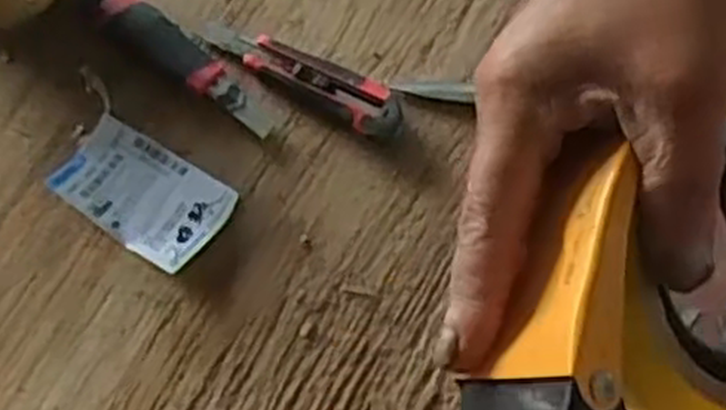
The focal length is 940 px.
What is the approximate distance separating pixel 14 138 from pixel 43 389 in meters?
0.194

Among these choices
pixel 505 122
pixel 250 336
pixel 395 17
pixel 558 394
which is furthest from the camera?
pixel 395 17

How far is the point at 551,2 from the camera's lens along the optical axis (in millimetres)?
268

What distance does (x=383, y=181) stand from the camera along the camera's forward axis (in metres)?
0.673

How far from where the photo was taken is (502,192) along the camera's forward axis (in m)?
0.267

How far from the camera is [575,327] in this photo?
0.246m

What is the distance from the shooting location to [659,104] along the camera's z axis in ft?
0.818

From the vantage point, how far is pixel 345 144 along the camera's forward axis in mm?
682

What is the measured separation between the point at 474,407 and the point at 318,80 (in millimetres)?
450

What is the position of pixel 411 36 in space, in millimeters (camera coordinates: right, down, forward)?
(37, -128, 714)

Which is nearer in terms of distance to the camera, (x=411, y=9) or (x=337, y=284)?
(x=337, y=284)

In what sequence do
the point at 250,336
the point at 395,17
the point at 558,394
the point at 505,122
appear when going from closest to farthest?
the point at 558,394, the point at 505,122, the point at 250,336, the point at 395,17

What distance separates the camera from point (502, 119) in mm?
270

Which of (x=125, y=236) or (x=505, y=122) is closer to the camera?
(x=505, y=122)

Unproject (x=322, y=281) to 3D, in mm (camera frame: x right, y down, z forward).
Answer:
(-28, 53, 655)

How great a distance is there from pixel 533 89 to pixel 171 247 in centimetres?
44.2

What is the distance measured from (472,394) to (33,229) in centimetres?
48.0

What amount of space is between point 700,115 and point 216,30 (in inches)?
20.79

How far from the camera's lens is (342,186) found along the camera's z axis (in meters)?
0.675

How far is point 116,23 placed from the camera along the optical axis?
28.28 inches

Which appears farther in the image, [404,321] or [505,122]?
[404,321]

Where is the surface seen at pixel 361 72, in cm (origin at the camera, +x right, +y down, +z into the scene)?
(-0.1, -10.0, 70.7)

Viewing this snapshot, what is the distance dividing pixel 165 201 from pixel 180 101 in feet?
0.248
